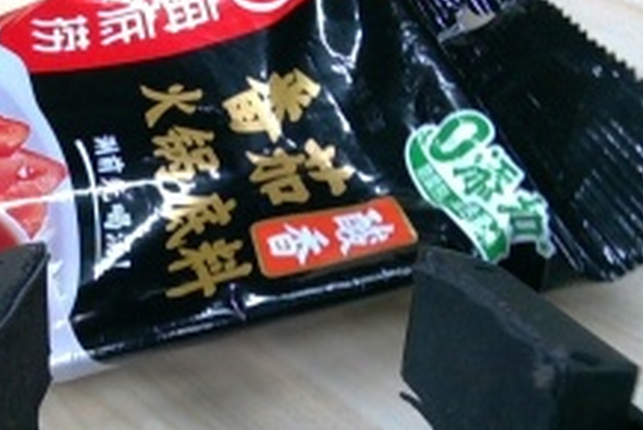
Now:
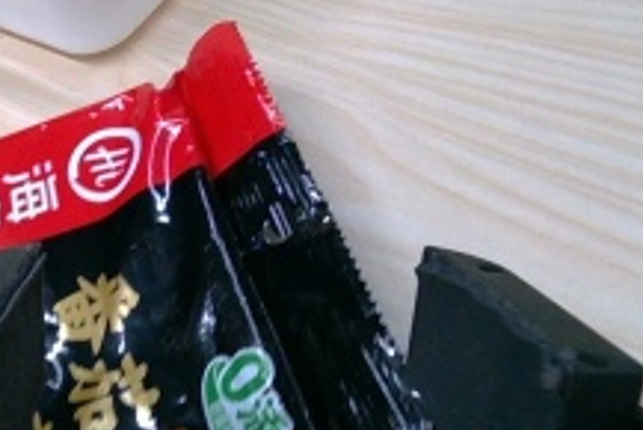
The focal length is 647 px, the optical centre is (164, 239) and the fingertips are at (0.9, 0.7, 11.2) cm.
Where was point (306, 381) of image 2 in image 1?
[531, 138]
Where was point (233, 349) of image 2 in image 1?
[440, 116]
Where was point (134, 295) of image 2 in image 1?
[315, 85]
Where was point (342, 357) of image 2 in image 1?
[576, 107]
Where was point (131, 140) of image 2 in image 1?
out of view
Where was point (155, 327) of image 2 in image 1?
[342, 110]
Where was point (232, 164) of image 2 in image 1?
out of view
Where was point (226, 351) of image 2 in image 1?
[431, 120]
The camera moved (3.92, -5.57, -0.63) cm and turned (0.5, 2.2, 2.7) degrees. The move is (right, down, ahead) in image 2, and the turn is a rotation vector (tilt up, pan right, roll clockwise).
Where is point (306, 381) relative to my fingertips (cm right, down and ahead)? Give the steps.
Same point in image 1: (531, 138)
Lens distortion: small
Corrected for the turn = (531, 138) rotated by (-0.5, -2.2, -2.7) degrees = (493, 130)
Shift in y = 130 - 381 = -251 px
Pixels from centre = 130 - 239 = -109 px
Depth = (focal length * move down - pixels from centre * move ahead) / shift = (647 * (-5.57) - (-109) * (-0.63)) / (-251) = (-3603.79 - 68.67) / (-251) = -3672.46 / (-251) = 14.6 cm
Right of the camera = (x - centre x) * depth / focal length = (306 - 164) * 14.6 / 647 = 3.2 cm
Down from the camera = (y - centre y) * depth / focal length = (381 - 239) * 14.6 / 647 = 3.2 cm
Offset = (right, down, depth) - fingertips = (3.2, 3.2, 14.6) - (0.9, 0.7, 11.2) = (2.3, 2.5, 3.4) cm
Would closing now pinch that exact spot? no
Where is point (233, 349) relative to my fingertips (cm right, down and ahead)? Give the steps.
Same point in image 1: (440, 116)
Lens distortion: small
Corrected for the turn = (440, 116) rotated by (-0.5, -2.2, -2.7) degrees = (405, 112)
Shift in y = 112 - 349 = -237 px
Pixels from centre = 112 - 239 = -127 px
Depth = (focal length * move down - pixels from centre * move ahead) / shift = (647 * (-5.57) - (-127) * (-0.63)) / (-237) = (-3603.79 - 80.01) / (-237) = -3683.8 / (-237) = 15.5 cm
Right of the camera = (x - centre x) * depth / focal length = (233 - 164) * 15.5 / 647 = 1.7 cm
Down from the camera = (y - centre y) * depth / focal length = (349 - 239) * 15.5 / 647 = 2.6 cm
Offset = (right, down, depth) - fingertips = (1.7, 2.6, 15.5) - (0.9, 0.7, 11.2) = (0.8, 1.9, 4.3) cm
Would closing now pinch that exact spot? no
